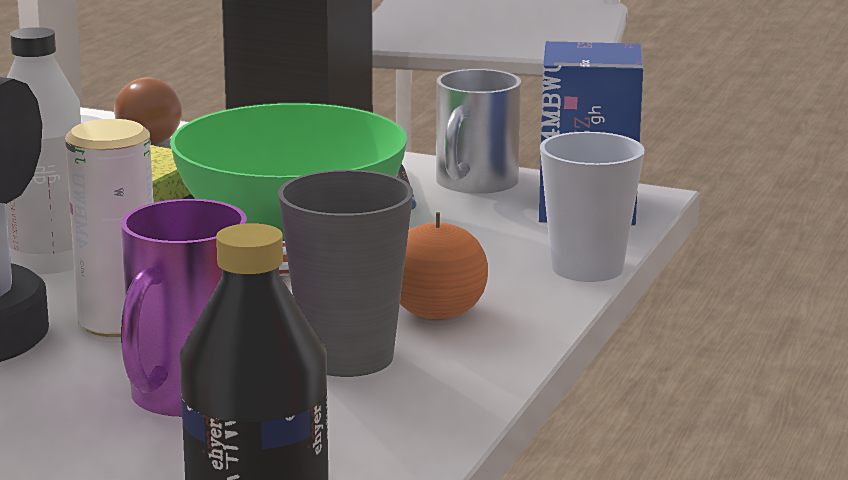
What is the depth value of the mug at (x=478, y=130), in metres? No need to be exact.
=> 1.4
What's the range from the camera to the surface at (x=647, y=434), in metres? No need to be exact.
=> 2.8
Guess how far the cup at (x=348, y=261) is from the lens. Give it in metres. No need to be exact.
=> 1.1
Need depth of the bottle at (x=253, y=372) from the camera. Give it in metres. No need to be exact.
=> 0.8
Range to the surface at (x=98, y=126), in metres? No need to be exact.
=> 1.2
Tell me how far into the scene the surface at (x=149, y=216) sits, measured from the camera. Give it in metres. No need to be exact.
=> 1.1
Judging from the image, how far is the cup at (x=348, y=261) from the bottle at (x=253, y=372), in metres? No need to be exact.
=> 0.3
